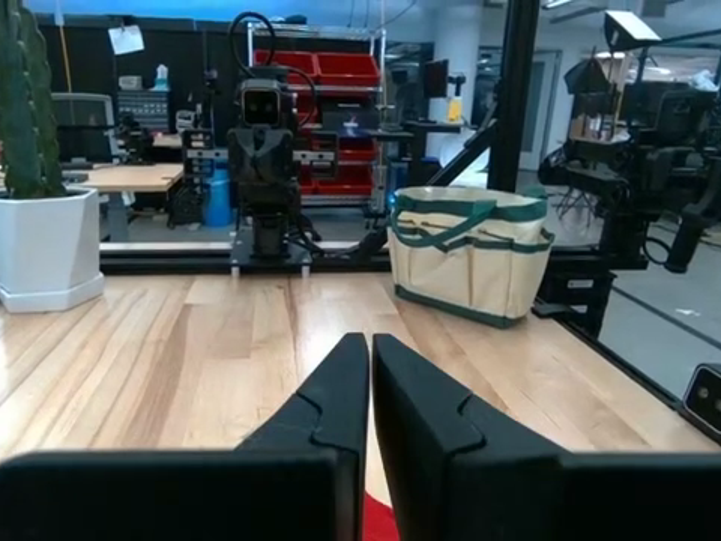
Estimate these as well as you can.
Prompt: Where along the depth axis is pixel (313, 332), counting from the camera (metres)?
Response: 0.563 m

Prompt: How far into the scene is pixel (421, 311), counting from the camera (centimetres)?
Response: 64.0 cm

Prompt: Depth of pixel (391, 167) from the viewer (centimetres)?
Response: 448.9 cm

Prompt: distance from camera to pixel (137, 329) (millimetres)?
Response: 547 mm

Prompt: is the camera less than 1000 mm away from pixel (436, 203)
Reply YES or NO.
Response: YES

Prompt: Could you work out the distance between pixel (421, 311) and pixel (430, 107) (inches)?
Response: 157.4 in

